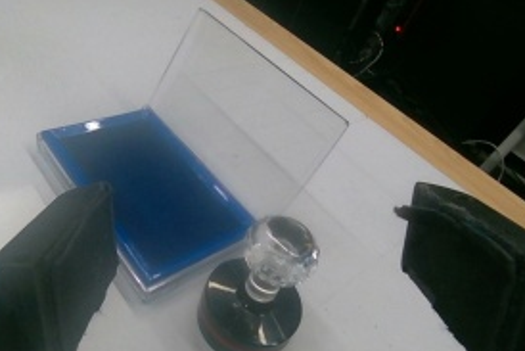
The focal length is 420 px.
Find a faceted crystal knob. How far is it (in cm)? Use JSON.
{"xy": [282, 248], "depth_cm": 17.8}
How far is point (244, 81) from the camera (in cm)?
27.6
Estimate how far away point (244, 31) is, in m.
0.511
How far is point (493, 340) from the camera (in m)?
0.071
